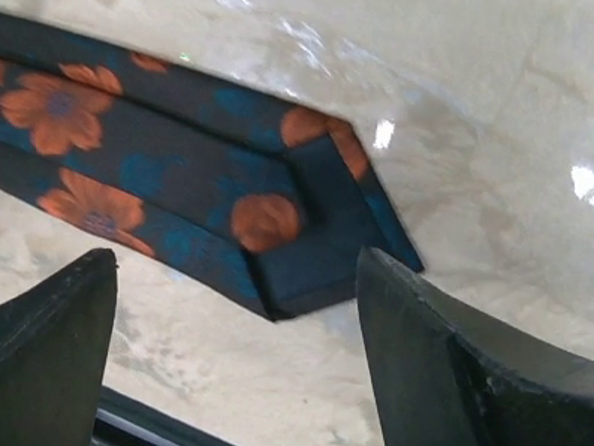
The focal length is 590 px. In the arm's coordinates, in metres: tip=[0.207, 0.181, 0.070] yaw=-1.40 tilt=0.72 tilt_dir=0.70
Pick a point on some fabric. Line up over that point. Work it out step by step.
Fabric: pixel (249, 189)
Spot straight below the gripper: (296, 205)
Gap right in the image ≈ -0.017 m
Gap up in the image ≈ 0.004 m
Image right, in the arm's axes = (cos(yaw), sin(yaw)) = (cos(-1.40), sin(-1.40)) = (0.170, -0.985)
Image up, in the arm's axes = (-sin(yaw), cos(yaw)) = (0.985, 0.170)
Move = gap right × image right + gap up × image up = -0.017 × (0.170, -0.985) + 0.004 × (0.985, 0.170) = (0.001, 0.017) m
Goal = tip + move = (0.207, 0.181) + (0.001, 0.017) = (0.208, 0.198) m
Distance to move = √(0.001² + 0.017²) = 0.017 m
Lined up before moving (within 0.02 m)? 0.017 < 0.02, so yes
